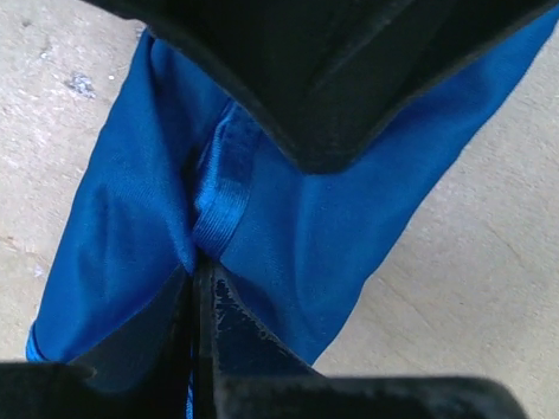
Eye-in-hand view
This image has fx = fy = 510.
1. is pixel 390,224 behind pixel 282,117 depth-wise
Yes
2. How far do you reckon pixel 303,335 is from pixel 470,136?
7.2 centimetres
3. Can you tell how far pixel 313,198 is from the camera?
13.8 centimetres
4. What distance is there between pixel 45,205 and pixel 282,117?
9.1 centimetres
5. How far is pixel 45,205 from where the picture was taken?
15.2 centimetres
6. I want to know how far pixel 390,224 is from pixel 313,198.
2.2 centimetres
